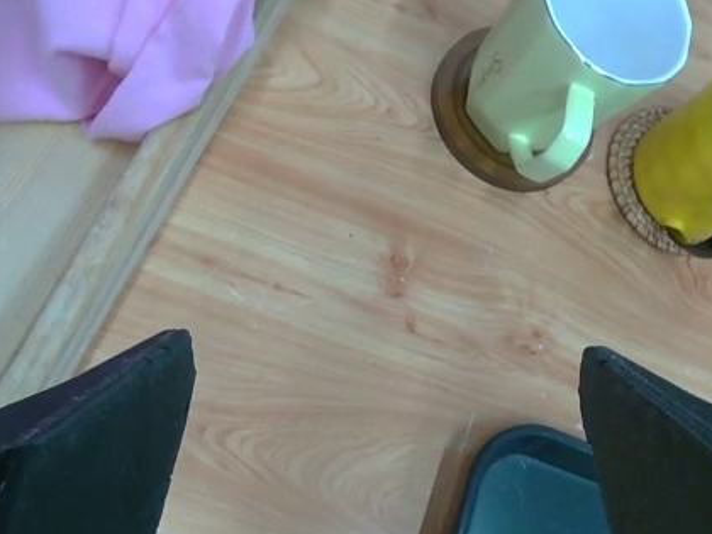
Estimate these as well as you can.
Point <380, 453> and point <556, 178>: how much farther off is the second one?
A. 0.12 meters
B. 0.24 meters
C. 0.07 meters
D. 0.46 meters
-> C. 0.07 meters
Could you check if point <282, 82> is closer to the camera than 0.2 meters?
A. Yes
B. No
-> B. No
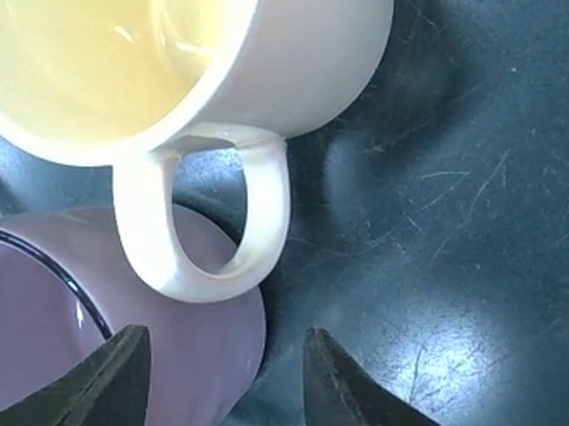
Point <141, 157> and point <480, 117>: how much farther off is the second one?
A. 0.09 meters
B. 0.03 meters
C. 0.05 meters
D. 0.02 meters
-> C. 0.05 meters
Could you check if point <568, 303> is closer to the camera than 0.08 meters?
A. Yes
B. No
-> B. No
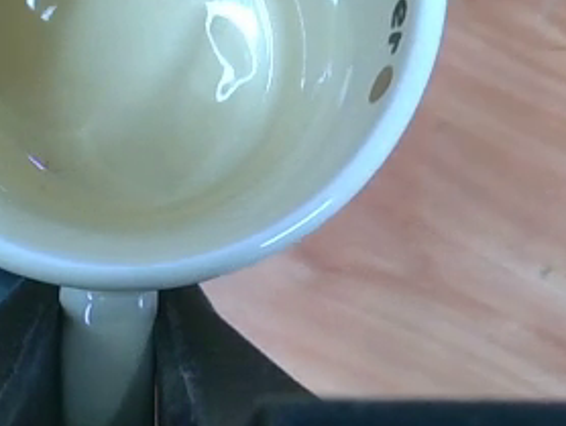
Point <200, 123> and point <503, 215>: how much farther off is the second one?
A. 0.16 meters
B. 0.11 meters
C. 0.08 meters
-> A. 0.16 meters
Could you check if point <261, 251> is closer to the camera than 0.06 meters?
A. No
B. Yes
-> A. No
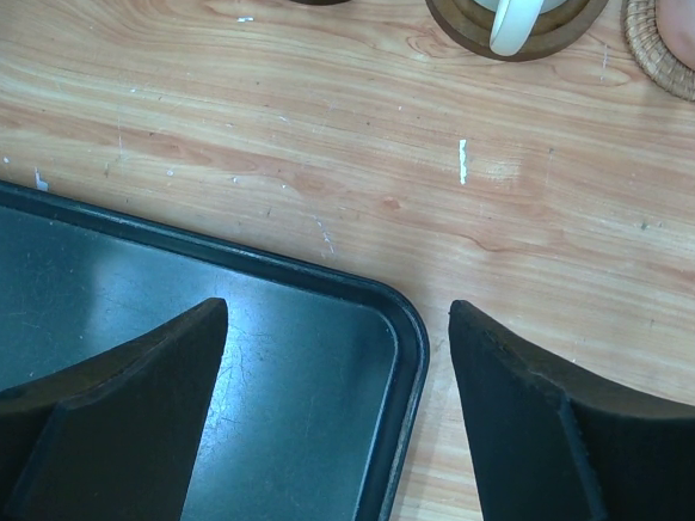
Could you check if point <171, 182> is closer to the camera than 0.7 meters?
A. Yes
B. No
-> A. Yes
